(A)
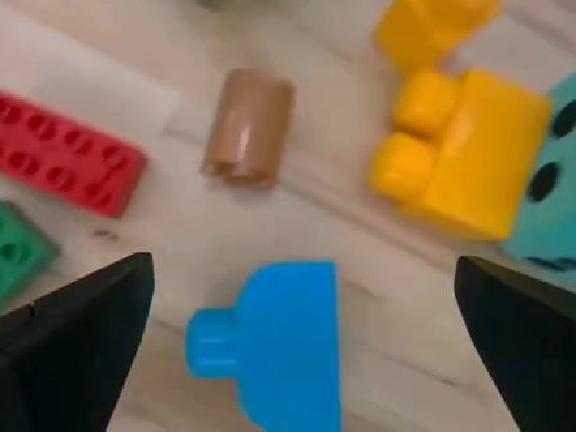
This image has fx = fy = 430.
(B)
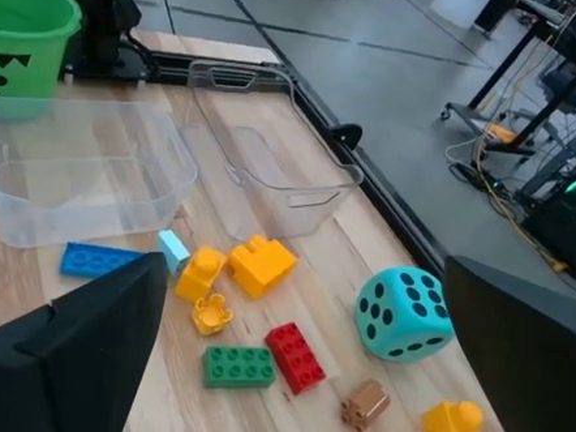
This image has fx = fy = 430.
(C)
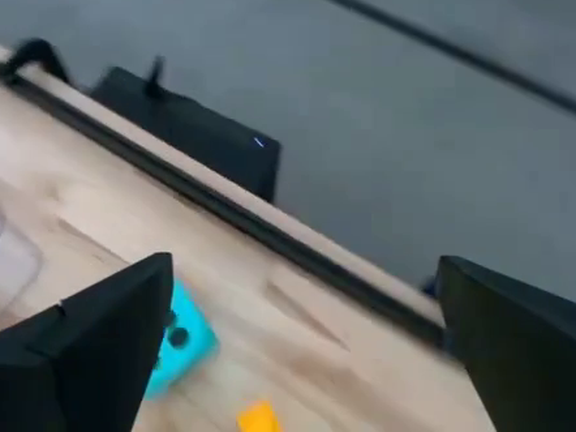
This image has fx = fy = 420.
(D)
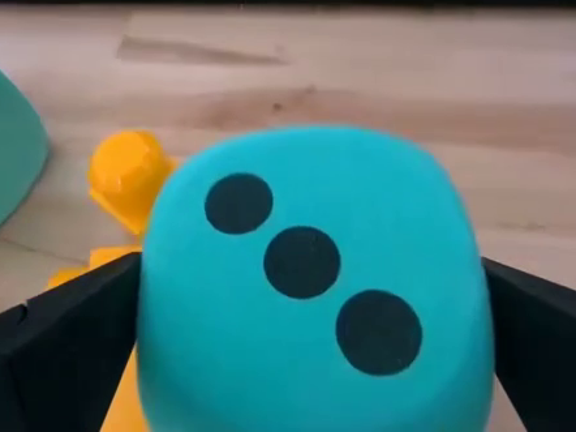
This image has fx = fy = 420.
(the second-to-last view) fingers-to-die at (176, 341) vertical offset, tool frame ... 6.9 inches down
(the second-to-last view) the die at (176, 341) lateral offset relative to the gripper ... 3.3 inches to the left
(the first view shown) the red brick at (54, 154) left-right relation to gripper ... left
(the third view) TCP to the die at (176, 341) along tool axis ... 7.4 inches
